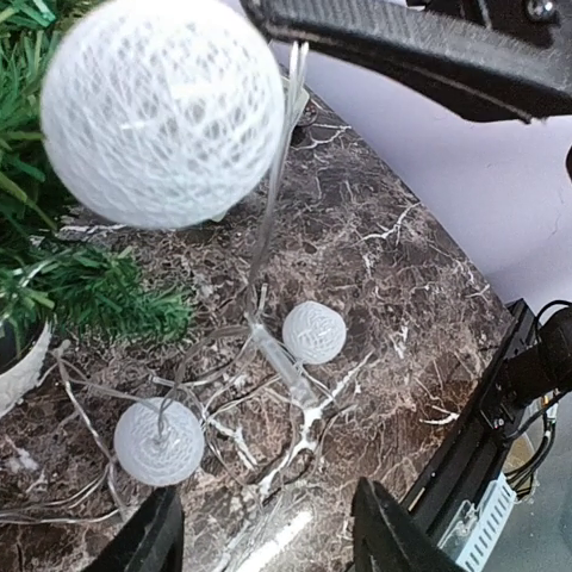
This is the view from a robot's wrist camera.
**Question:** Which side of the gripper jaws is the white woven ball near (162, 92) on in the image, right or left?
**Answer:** left

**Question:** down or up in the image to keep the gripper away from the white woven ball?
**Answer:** down

